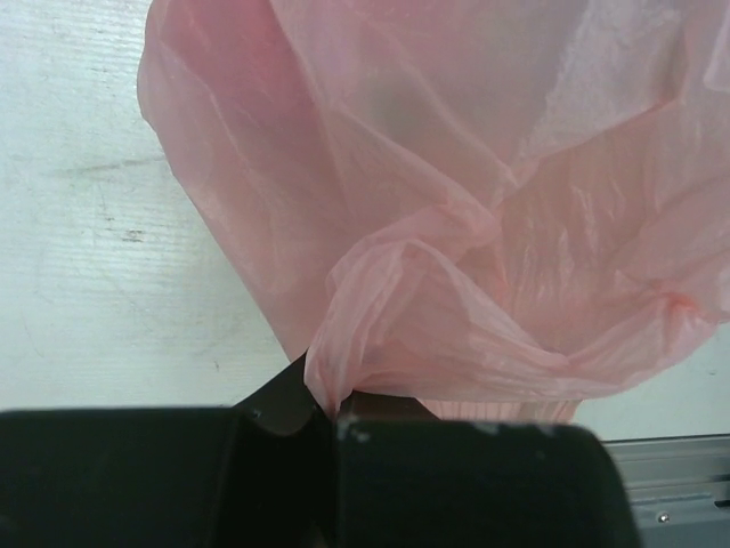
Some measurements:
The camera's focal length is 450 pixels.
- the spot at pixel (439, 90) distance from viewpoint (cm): 20.7
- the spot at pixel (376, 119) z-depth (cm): 20.4
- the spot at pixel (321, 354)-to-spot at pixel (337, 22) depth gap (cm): 8.1
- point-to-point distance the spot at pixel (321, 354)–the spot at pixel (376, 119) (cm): 13.2
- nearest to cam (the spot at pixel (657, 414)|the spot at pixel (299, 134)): spot at pixel (299, 134)
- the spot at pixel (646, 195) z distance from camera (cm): 23.0
